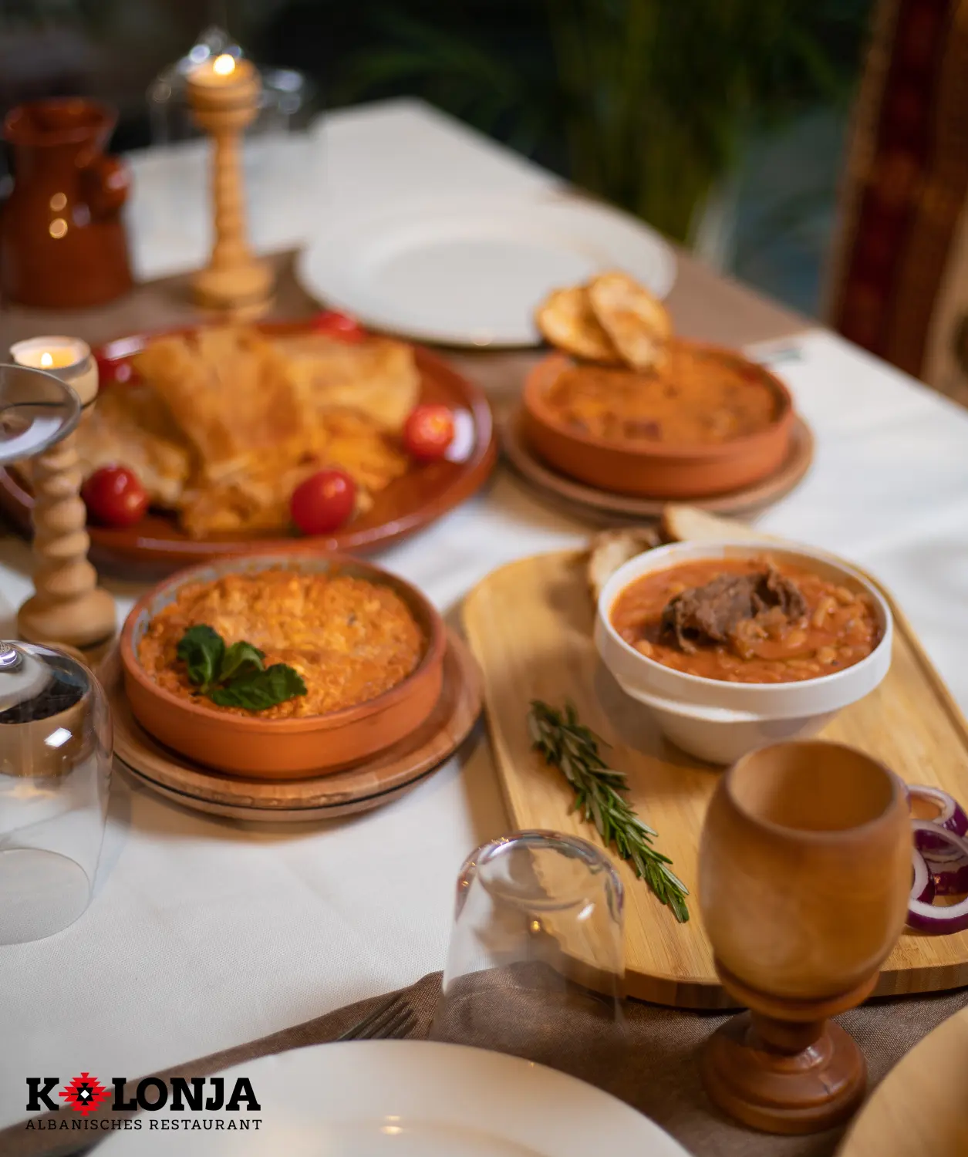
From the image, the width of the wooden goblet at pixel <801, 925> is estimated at 0.072 meters.
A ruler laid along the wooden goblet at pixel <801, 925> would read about 0.145 meters.
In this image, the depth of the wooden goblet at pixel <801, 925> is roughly 0.722 meters.
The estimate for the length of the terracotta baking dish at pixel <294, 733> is 0.144 meters.
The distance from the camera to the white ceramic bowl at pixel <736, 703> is 0.891 meters.
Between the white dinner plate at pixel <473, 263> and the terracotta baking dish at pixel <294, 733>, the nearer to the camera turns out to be the terracotta baking dish.
